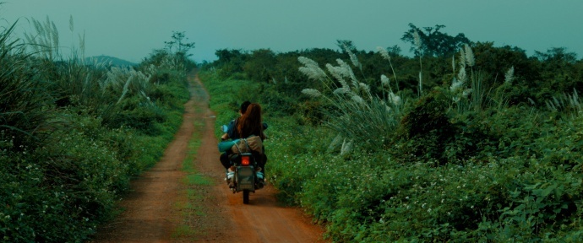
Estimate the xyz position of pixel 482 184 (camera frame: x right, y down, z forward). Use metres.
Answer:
(2.04, 0.67, 6.71)

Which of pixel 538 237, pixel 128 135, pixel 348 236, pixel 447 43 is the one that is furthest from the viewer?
pixel 447 43

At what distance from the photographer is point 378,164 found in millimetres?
9656

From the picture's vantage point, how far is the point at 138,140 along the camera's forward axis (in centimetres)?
1698

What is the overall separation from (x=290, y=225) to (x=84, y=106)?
9026 millimetres

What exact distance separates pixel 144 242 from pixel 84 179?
6.77 ft

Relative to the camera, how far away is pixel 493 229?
578cm

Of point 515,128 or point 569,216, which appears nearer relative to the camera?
point 569,216

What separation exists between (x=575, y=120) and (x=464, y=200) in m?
3.66

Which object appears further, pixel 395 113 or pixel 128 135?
pixel 128 135

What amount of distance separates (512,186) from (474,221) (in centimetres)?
58

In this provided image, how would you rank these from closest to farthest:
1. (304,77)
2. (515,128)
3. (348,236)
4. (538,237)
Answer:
(538,237)
(348,236)
(515,128)
(304,77)

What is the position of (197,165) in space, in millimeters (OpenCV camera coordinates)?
(-2198, 1035, 14688)

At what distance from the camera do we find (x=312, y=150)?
491 inches

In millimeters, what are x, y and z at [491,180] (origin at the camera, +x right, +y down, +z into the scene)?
(2163, 636, 6812)

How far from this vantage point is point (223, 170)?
1385 centimetres

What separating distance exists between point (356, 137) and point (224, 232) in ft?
13.7

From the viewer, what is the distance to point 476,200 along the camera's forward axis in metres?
6.48

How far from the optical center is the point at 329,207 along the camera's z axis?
838cm

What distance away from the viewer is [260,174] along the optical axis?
10.3 m

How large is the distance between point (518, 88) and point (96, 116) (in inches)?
427

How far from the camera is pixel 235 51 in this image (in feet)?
248
